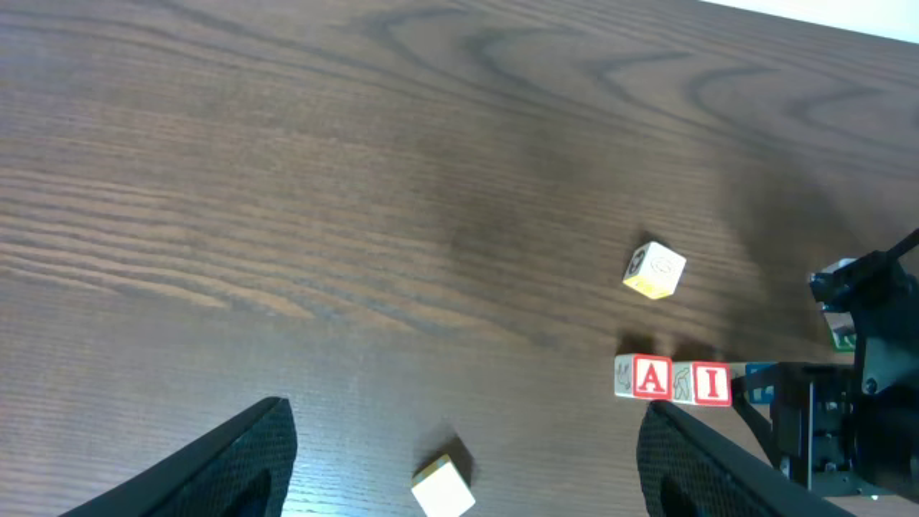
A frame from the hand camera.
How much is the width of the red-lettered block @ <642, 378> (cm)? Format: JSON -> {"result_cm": 3.8}
